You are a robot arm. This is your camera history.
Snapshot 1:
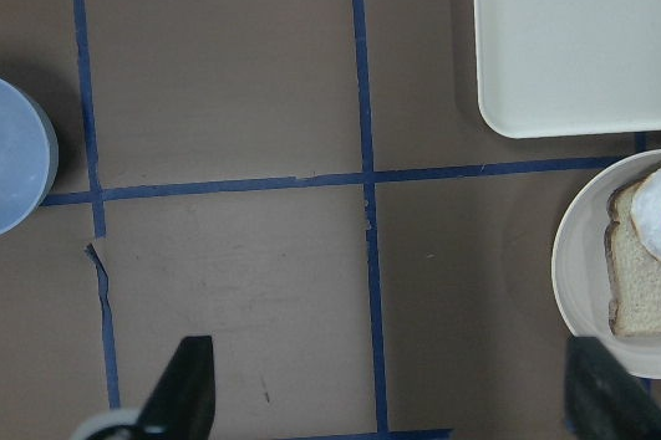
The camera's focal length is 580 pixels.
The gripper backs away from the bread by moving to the left.
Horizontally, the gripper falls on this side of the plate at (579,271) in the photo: left
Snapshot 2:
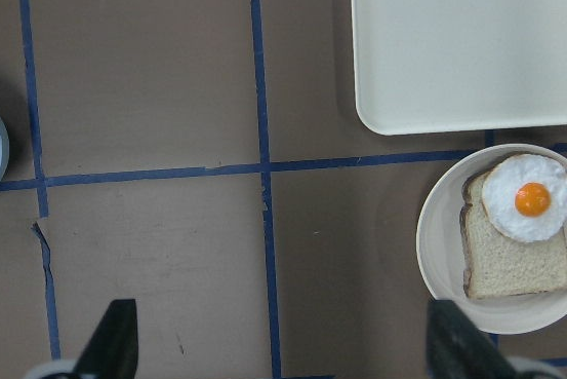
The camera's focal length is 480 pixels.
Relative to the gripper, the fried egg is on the right.
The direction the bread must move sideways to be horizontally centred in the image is left.
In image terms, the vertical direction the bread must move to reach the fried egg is up.
